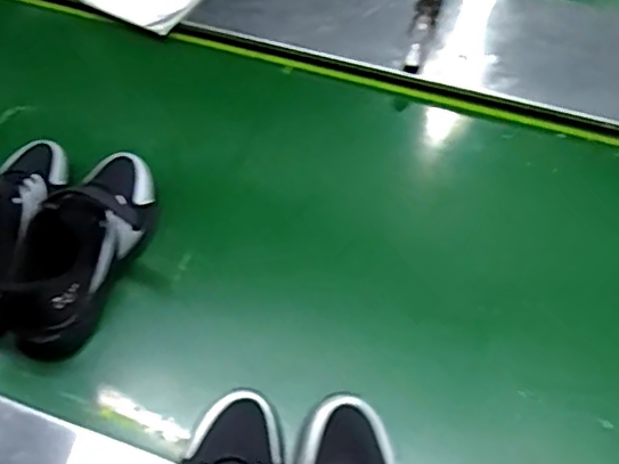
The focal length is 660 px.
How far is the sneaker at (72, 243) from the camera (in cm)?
71.4
